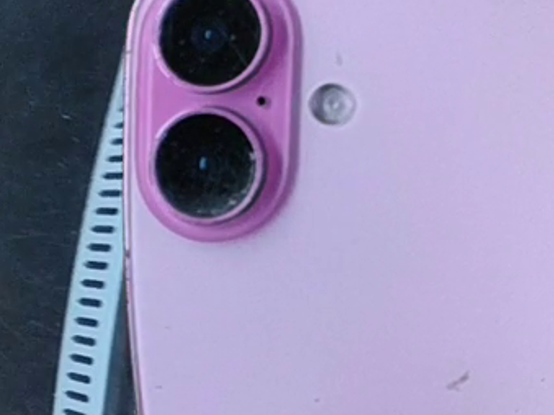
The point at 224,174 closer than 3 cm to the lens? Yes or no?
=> No.
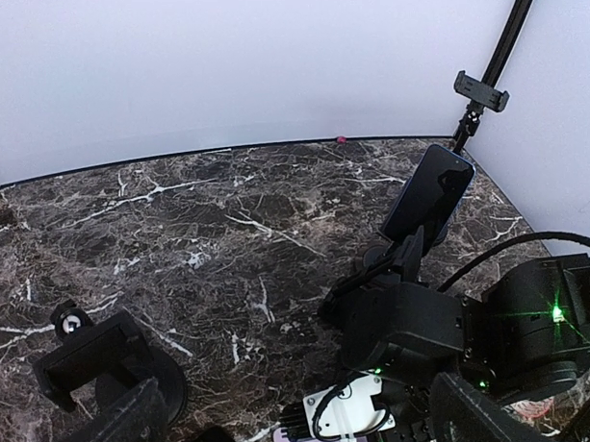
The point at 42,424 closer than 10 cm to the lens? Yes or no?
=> No.
